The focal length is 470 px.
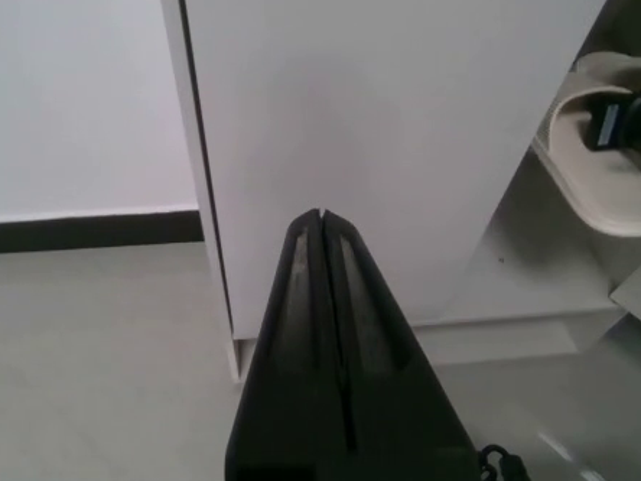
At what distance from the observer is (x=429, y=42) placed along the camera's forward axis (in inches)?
11.70

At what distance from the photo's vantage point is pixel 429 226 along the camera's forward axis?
1.430ft

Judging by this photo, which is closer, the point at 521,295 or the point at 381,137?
the point at 381,137

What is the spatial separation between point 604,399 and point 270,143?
652mm

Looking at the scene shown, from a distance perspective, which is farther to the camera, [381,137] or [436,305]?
[436,305]

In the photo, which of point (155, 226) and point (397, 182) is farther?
point (155, 226)

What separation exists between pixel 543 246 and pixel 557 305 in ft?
0.291

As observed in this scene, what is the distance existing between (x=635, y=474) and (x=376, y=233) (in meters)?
0.529

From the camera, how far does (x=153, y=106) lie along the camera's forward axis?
1.978 ft

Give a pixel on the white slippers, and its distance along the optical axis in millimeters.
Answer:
[608, 155], 450 millimeters

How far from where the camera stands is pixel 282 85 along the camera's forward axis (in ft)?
0.988

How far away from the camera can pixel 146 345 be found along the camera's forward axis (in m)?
0.685

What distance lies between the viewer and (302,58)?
28.9 cm

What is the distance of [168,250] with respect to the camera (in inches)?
30.51

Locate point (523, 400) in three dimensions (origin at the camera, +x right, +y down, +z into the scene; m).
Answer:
(0.289, 0.230, 0.693)

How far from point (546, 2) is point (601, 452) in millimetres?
617

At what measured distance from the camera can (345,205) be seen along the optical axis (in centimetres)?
39.7

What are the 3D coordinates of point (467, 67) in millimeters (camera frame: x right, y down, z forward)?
(94, -113, 315)
